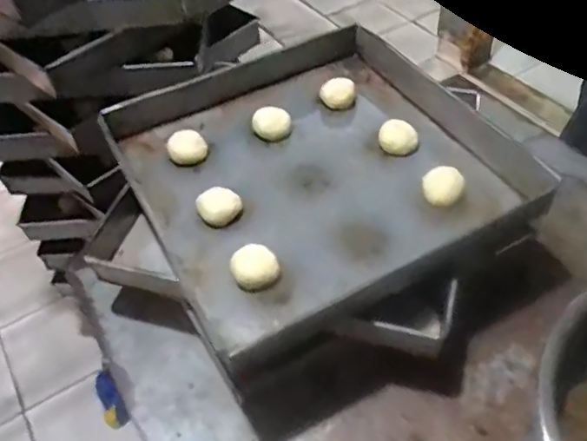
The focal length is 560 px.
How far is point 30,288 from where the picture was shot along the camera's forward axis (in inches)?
70.38

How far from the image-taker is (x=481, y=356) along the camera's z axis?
0.73m

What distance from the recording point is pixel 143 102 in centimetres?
86.1

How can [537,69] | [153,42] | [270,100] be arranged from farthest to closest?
[537,69] > [153,42] > [270,100]

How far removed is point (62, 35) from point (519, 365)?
0.85 meters

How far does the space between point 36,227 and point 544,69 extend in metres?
2.15

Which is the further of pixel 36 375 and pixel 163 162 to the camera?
pixel 36 375

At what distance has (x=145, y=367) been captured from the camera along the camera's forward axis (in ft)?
2.41

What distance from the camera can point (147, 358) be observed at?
2.446ft

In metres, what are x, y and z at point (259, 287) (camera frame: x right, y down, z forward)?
(-0.040, 0.079, 0.662)

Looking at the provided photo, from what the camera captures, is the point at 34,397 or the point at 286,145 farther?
the point at 34,397

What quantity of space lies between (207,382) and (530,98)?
6.526 feet

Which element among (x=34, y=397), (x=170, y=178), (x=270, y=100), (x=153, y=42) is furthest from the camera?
(x=34, y=397)

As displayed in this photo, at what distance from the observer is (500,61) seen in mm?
2550

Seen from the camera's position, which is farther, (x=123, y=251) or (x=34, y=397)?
(x=34, y=397)

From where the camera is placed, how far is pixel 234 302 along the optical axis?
2.154 feet

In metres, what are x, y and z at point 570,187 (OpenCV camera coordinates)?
(0.443, -0.052, 0.901)

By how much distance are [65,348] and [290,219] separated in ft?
3.83

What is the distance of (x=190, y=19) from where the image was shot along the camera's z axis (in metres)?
1.09

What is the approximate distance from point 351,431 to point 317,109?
1.566ft

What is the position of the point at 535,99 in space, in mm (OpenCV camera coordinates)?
(967, -484, 2251)

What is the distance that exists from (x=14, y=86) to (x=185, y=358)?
0.57m

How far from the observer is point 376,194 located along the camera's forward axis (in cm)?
76.6
